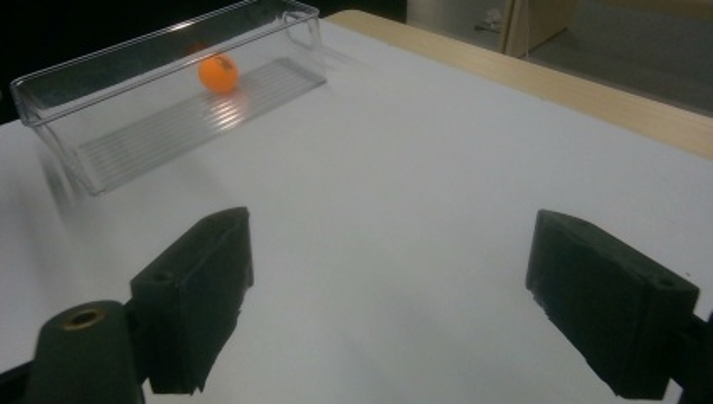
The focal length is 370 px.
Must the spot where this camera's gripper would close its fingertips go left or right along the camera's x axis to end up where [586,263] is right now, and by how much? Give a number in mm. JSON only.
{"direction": "right", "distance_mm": 38}

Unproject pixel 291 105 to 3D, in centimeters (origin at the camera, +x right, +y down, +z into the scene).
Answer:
(-6.6, -9.9, 37.6)

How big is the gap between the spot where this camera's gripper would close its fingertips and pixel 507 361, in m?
0.128

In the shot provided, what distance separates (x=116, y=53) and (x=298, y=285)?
0.948 ft

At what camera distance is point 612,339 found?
6.9 centimetres

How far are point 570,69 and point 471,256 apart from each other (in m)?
1.789

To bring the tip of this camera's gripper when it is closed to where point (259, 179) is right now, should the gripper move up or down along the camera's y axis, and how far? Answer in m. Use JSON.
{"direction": "up", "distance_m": 0.025}

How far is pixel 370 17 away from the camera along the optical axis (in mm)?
578

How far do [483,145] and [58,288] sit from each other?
0.331m

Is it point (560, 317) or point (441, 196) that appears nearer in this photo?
point (560, 317)

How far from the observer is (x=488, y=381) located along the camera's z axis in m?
0.182

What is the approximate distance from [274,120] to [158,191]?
0.124 m

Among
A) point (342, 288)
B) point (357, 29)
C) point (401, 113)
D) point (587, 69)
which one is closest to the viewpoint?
point (342, 288)

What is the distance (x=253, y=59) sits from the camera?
333 millimetres

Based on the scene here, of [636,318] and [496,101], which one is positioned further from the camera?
[496,101]

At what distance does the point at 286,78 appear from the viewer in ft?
1.202

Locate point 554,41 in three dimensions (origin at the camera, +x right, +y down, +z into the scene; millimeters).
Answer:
(1012, -819, 1852)

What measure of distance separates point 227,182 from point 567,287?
271 millimetres

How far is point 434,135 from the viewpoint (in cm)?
32.2

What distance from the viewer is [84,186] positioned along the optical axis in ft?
0.974

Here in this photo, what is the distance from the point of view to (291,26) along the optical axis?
340 millimetres

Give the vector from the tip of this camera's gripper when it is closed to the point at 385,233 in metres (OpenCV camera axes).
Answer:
(0.012, 0.015, 0.140)

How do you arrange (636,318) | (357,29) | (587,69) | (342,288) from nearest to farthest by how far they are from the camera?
(636,318), (342,288), (357,29), (587,69)

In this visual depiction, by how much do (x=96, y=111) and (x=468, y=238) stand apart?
28.8 cm

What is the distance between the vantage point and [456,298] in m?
0.215

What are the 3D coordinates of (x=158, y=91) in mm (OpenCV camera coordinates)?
(-160, -90, 296)

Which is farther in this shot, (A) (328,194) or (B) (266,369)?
(A) (328,194)
